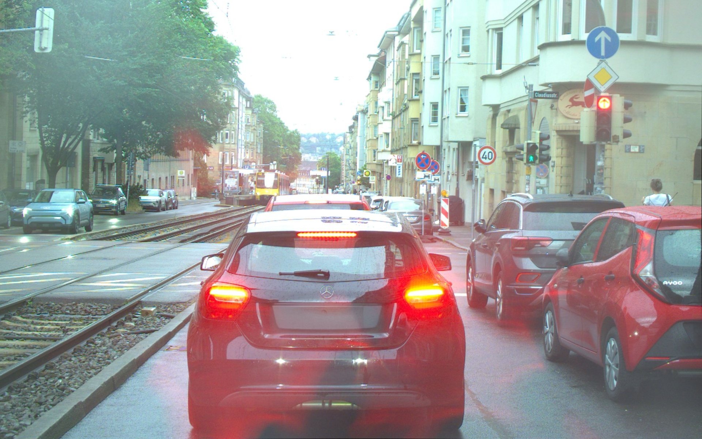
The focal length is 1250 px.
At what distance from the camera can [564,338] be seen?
11.6 metres

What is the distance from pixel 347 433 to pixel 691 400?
118 inches

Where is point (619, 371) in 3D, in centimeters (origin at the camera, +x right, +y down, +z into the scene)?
(206, 118, 950)

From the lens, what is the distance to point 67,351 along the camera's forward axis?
470 inches

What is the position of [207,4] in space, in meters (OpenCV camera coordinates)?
(-8.79, -12.97, 77.78)

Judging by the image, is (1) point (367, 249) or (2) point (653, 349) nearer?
(1) point (367, 249)

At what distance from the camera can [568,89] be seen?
3623cm

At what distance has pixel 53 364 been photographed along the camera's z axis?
11354 mm

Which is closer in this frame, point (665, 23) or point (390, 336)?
point (390, 336)

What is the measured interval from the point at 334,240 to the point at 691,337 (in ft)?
9.63

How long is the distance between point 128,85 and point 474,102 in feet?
53.2

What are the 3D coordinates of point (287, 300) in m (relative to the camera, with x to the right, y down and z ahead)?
(-0.37, 0.52, 7.61)

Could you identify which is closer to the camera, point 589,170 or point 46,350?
point 46,350

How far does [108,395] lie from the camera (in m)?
9.21

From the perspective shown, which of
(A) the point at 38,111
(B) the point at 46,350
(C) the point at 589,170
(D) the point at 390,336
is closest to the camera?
(D) the point at 390,336

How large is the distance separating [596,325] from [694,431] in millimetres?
1658

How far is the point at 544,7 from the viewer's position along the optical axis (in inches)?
1630

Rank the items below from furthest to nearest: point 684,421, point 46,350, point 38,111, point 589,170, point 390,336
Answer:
point 38,111 > point 589,170 > point 46,350 > point 684,421 > point 390,336

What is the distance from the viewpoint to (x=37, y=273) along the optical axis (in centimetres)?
2125

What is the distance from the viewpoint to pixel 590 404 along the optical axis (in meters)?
9.18

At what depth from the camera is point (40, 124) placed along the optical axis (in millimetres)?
68575

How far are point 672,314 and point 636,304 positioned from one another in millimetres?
258

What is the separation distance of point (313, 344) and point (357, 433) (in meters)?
0.60
